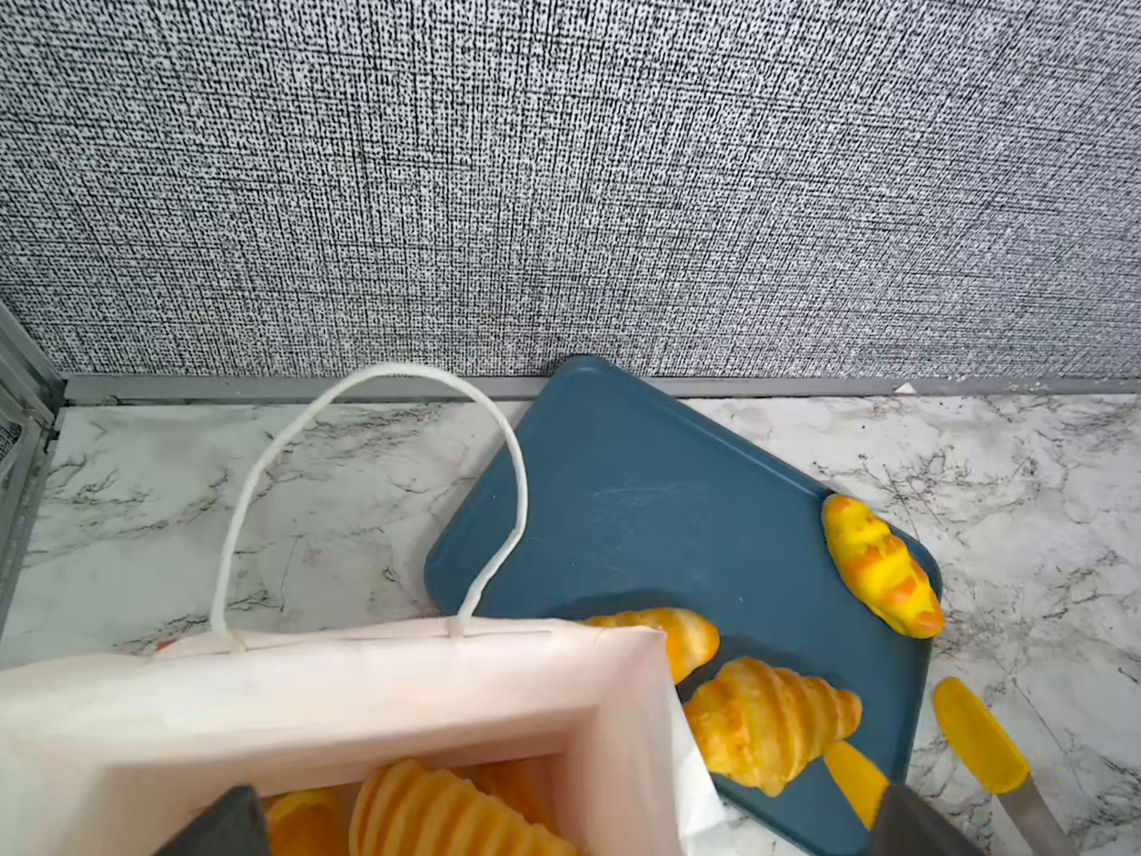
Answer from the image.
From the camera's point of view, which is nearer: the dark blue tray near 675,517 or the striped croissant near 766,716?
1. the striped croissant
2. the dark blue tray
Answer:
1. the striped croissant
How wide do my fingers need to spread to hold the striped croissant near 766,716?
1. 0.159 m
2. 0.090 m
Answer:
2. 0.090 m
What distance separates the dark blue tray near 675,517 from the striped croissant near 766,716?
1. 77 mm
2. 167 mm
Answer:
2. 167 mm
